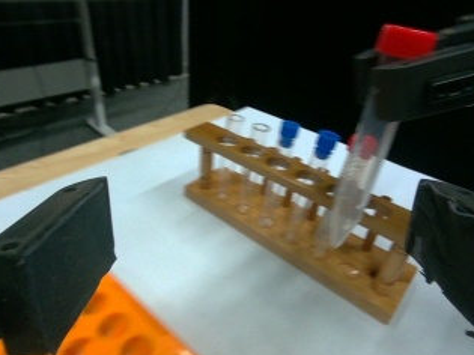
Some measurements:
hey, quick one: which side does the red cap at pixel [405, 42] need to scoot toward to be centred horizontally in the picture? Left.
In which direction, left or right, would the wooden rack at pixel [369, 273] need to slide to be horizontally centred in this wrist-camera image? Left.
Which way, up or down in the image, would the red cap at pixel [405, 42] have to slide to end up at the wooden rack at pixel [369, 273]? Down.
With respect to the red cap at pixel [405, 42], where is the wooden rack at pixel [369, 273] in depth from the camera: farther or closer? Farther.
